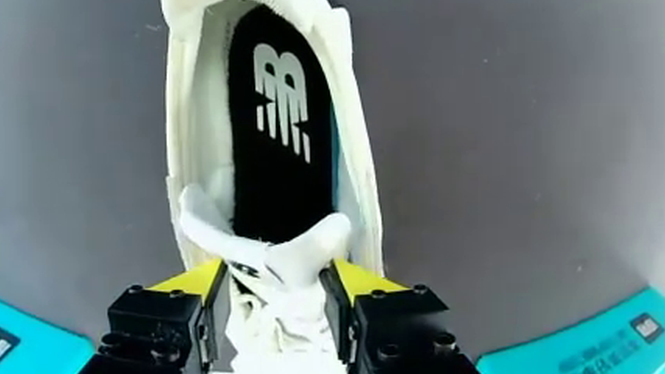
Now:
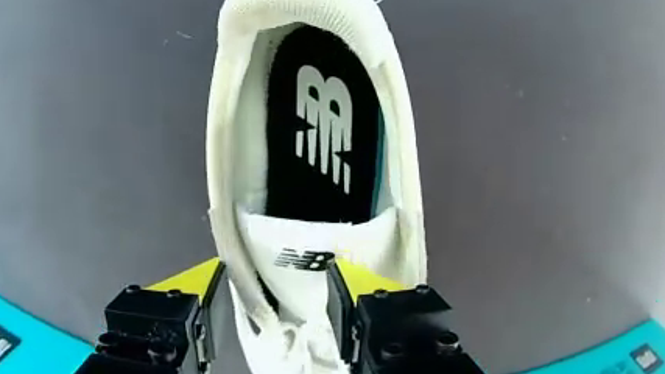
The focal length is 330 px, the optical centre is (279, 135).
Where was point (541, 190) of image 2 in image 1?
[519, 158]
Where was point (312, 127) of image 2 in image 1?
[270, 101]
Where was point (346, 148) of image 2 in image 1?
[303, 119]
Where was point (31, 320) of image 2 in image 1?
[30, 320]
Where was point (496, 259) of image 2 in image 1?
[478, 229]
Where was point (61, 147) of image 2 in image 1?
[47, 144]
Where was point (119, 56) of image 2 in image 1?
[96, 52]
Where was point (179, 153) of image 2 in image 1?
[158, 140]
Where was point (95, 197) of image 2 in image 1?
[82, 189]
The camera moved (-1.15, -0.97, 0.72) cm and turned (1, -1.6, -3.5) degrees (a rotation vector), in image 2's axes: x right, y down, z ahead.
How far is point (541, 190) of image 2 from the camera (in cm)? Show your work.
In image 1: (519, 158)
Lens distortion: too large to triangulate
Depth ~ 18.4 cm
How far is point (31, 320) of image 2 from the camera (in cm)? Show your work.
In image 1: (30, 320)
Lens distortion: too large to triangulate
Depth ~ 25.8 cm
